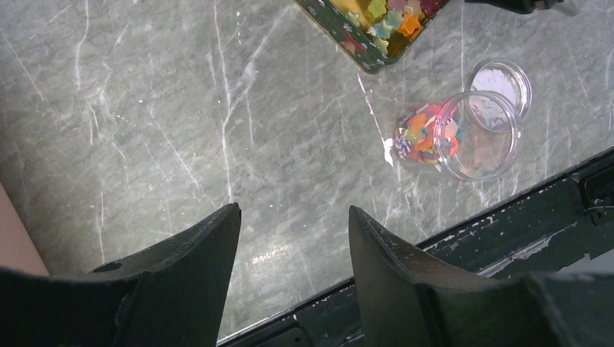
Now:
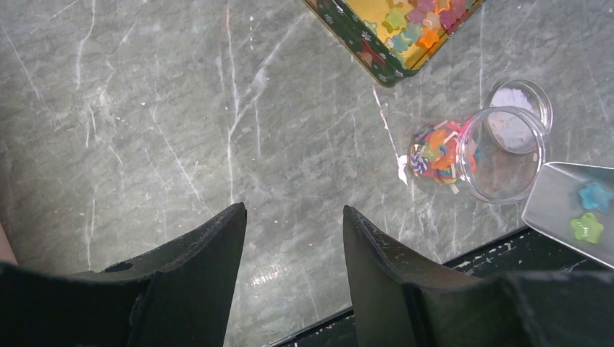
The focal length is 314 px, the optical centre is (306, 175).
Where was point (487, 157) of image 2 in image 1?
[469, 136]
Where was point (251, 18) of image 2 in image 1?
[238, 13]
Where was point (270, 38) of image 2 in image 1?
[257, 32]
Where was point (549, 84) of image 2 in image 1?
[528, 63]
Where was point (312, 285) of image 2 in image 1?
[307, 262]
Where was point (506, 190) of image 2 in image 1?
[487, 168]
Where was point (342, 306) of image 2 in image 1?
[336, 280]
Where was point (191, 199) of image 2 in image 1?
[191, 189]
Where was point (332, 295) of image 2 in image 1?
[326, 270]
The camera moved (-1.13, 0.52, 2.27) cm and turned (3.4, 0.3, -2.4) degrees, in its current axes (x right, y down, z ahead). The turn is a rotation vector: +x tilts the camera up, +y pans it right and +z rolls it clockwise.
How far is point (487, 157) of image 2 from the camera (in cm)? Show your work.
Match in image 1: (469, 136)
Lens distortion: small
Corrected for the turn = (469, 136) rotated by (-3.4, -0.3, 2.4) degrees = (467, 162)
Parallax in x = 467 - 487 = -20 px
Pixels from centre = 467 - 306 = 161 px
Depth = (focal length * move right - pixels from centre * move ahead) / parallax = (314 * (-1.13) - 161 * 2.27) / (-20) = (-354.82 - 365.47) / (-20) = -720.29 / (-20) = 36.0 cm
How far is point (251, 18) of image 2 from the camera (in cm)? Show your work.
Match in image 1: (238, 13)
Lens distortion: small
Corrected for the turn = (238, 13) rotated by (-3.4, -0.3, 2.4) degrees = (245, 33)
Parallax in y = 33 - 18 = 15 px
Pixels from centre = 33 - 175 = -142 px
Depth = (focal length * move down - pixels from centre * move ahead) / parallax = (314 * 0.52 - (-142) * 2.27) / 15 = (163.28 - (-322.34)) / 15 = 485.62 / 15 = 32.4 cm
